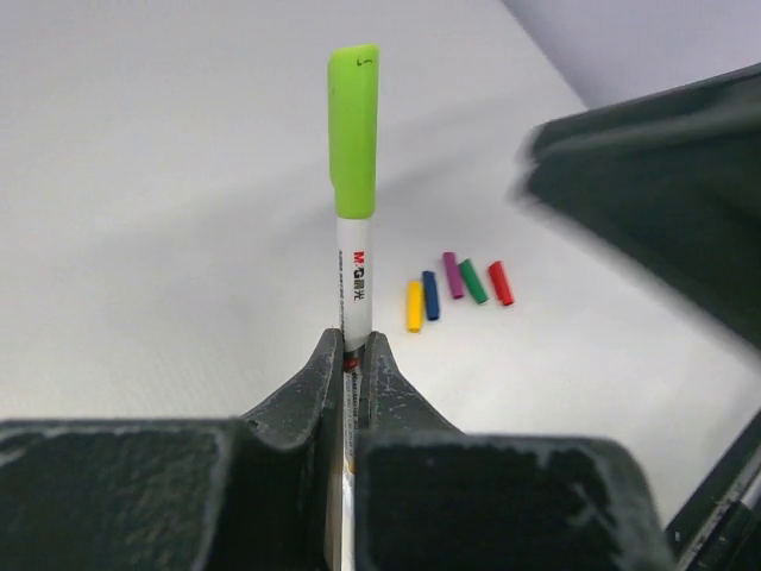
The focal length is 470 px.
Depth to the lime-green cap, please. Approximately 10.2 cm.
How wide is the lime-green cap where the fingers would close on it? Approximately 1.1 cm.
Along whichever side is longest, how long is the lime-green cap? Approximately 3.9 cm.
